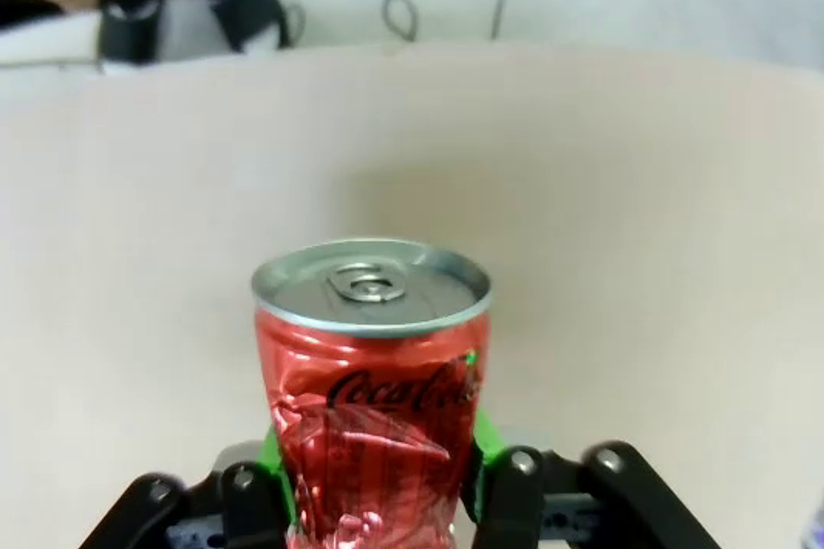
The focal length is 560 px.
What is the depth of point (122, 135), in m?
0.175
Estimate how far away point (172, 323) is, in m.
0.199
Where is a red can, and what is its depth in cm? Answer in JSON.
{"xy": [371, 325], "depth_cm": 10.7}
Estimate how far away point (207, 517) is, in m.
0.102
